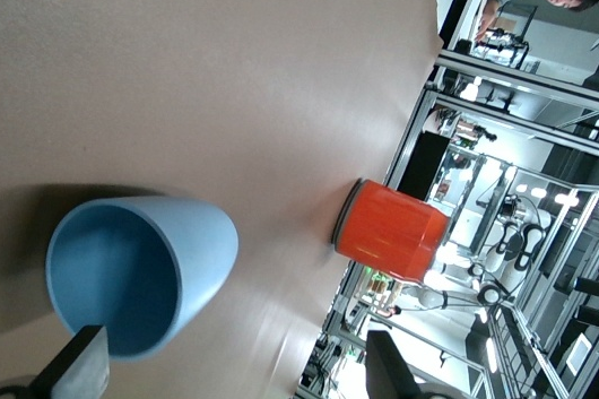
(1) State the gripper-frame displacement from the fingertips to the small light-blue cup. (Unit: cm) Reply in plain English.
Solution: 7.0 centimetres left, 0.6 centimetres up and 10.3 centimetres forward.
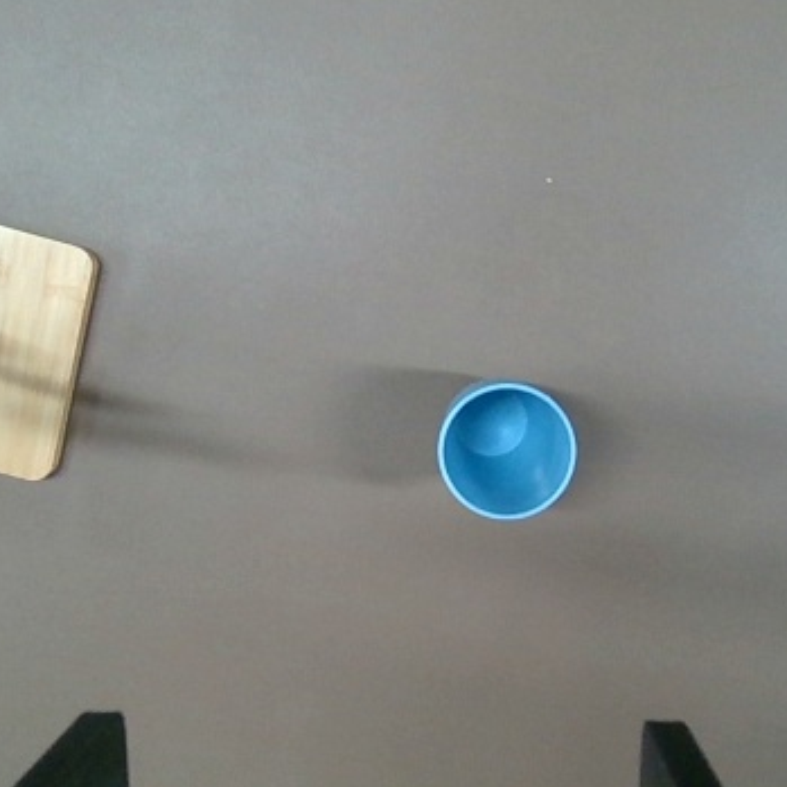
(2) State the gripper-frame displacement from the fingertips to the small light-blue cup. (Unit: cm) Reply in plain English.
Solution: 5.5 centimetres right, 2.2 centimetres up and 43.9 centimetres forward.
